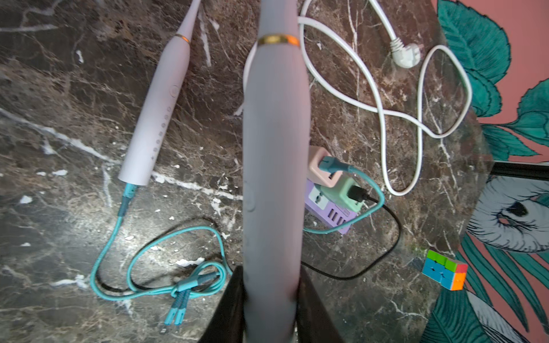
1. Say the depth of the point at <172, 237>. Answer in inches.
The depth of the point at <172, 237> is 8.3 in.
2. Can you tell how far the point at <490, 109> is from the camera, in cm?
The point at <490, 109> is at a depth of 49.5 cm.
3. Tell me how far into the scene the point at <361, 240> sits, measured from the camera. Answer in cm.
The point at <361, 240> is at a depth of 34.9 cm.
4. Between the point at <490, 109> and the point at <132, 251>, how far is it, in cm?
The distance from the point at <132, 251> to the point at <490, 109> is 80.3 cm.
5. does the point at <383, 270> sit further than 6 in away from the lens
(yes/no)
yes
